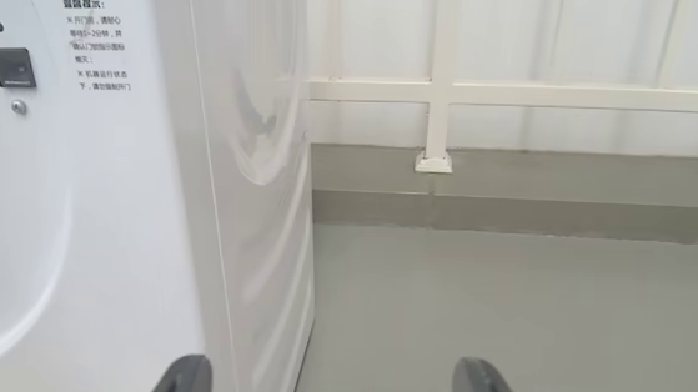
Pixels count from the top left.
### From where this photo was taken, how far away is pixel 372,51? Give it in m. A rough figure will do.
1.38

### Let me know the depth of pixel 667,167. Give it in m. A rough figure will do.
1.36

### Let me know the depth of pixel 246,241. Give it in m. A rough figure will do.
0.53

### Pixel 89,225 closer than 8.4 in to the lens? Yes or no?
No.

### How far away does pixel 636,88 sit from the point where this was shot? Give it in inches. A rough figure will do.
51

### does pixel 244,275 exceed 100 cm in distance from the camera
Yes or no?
No.

